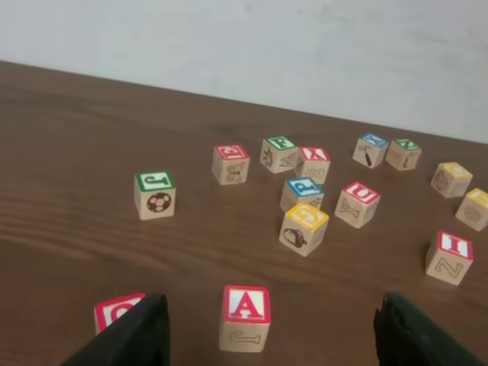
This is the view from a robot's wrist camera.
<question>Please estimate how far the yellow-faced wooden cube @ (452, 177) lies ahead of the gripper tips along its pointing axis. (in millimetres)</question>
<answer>348 mm</answer>
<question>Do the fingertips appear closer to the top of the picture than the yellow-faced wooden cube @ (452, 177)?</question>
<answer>no</answer>
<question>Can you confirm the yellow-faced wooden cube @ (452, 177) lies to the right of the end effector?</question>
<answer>yes</answer>
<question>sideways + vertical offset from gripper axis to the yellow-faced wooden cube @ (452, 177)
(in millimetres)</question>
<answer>right 210 mm, down 141 mm</answer>
